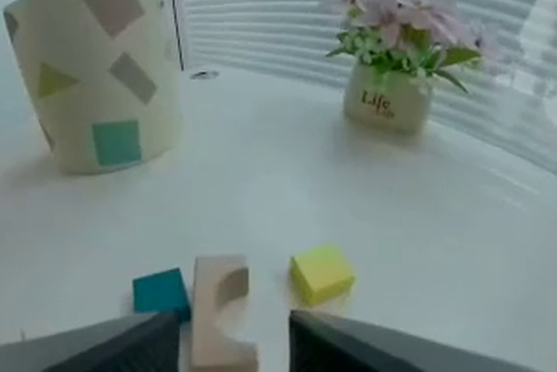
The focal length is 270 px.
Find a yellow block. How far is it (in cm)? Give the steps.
Location: (321, 275)
Edge pixels: (312, 249), (331, 301)
Size in pixels = √((331 - 312)² + (301 - 249)²) = 55 px
True size ≈ 3.4 cm
Distance = focal length · true size / size in pixels = 270 · 3.4 / 55 = 16.7 cm
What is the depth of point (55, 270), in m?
0.173
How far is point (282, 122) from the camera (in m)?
0.355
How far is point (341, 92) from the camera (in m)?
0.455
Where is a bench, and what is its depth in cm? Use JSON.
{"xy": [482, 247], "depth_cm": 17.2}
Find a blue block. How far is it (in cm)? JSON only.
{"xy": [161, 293], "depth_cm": 14.2}
